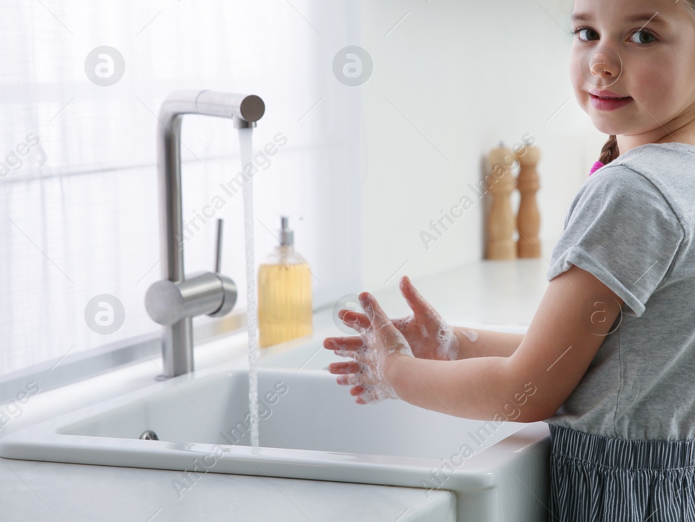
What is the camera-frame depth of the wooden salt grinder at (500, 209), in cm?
200.8
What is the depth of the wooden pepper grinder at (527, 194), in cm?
204.9
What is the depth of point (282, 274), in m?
1.314
